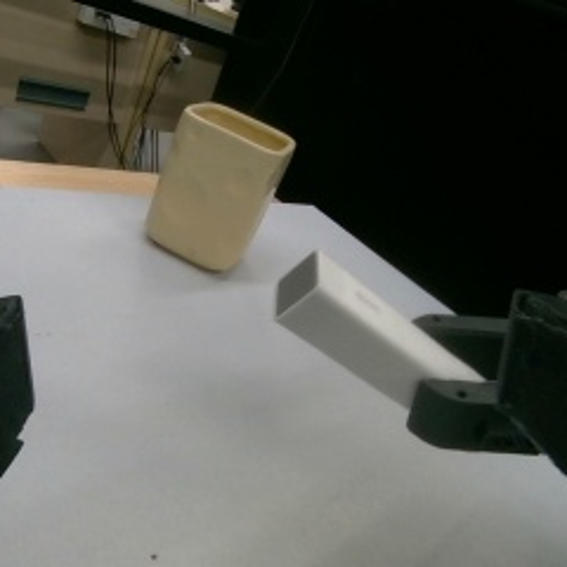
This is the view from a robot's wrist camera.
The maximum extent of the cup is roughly 12.9 centimetres.
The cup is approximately 8.4 centimetres in width.
